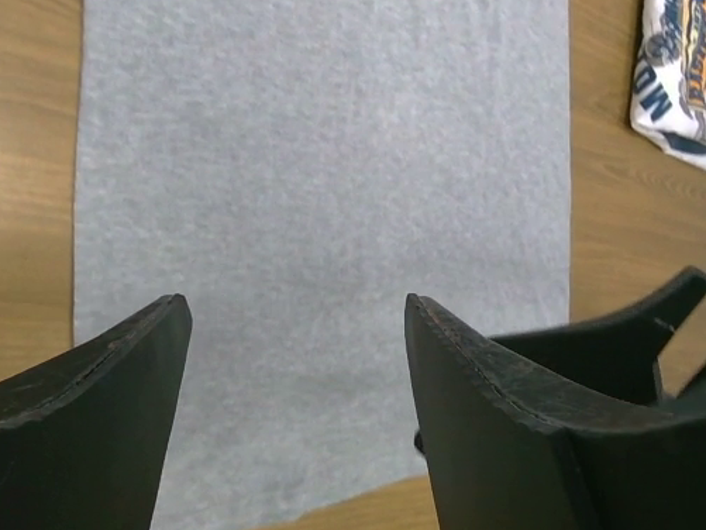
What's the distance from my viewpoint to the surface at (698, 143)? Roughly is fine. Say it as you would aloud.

sixty-four centimetres

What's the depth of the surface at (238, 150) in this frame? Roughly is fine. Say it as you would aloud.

thirty-four centimetres

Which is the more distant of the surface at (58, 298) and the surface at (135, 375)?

the surface at (58, 298)

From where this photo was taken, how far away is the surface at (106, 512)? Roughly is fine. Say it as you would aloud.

nine centimetres

